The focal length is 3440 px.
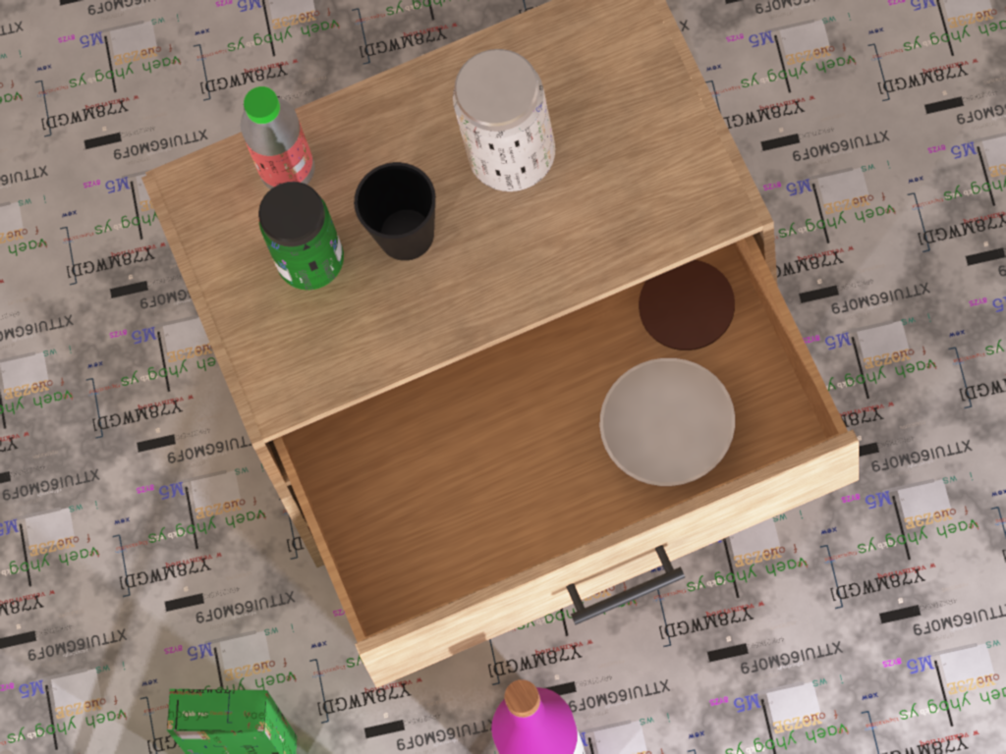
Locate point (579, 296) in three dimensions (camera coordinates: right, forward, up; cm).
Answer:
(6.8, 304.8, 7.2)

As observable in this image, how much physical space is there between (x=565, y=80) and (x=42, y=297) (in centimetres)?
68.9

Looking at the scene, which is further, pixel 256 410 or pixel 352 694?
pixel 352 694

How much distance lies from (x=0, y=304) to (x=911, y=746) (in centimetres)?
103.0

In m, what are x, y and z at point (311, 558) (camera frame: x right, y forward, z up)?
(-0.187, 3.362, -0.177)

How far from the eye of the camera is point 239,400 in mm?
3046

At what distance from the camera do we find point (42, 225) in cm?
354.7

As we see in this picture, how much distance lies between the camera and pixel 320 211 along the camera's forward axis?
2971mm

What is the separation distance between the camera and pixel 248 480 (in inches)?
135.10

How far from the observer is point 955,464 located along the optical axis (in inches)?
132.50

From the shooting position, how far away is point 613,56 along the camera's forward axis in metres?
3.123

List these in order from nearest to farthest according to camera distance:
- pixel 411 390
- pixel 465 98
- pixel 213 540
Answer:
pixel 465 98 → pixel 411 390 → pixel 213 540

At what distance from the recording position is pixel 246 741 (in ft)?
10.483

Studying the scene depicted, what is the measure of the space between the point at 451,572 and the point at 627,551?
0.601 ft

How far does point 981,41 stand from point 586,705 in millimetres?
801

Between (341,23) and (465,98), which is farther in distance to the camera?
(341,23)

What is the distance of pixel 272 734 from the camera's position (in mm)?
3198
